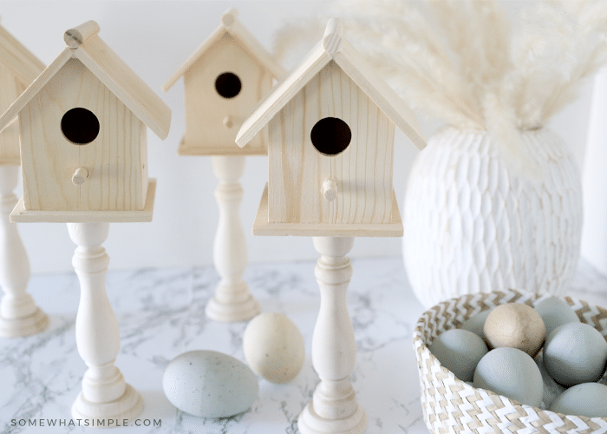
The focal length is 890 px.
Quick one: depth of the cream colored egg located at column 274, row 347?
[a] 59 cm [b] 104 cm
[a] 59 cm
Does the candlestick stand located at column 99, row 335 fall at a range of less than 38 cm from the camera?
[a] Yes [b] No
[b] No
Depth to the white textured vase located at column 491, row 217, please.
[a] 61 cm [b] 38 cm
[a] 61 cm
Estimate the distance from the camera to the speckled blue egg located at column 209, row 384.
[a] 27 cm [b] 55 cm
[b] 55 cm
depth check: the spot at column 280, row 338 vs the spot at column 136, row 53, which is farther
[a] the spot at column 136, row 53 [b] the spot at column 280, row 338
[a] the spot at column 136, row 53
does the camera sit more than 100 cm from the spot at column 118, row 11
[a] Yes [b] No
[b] No
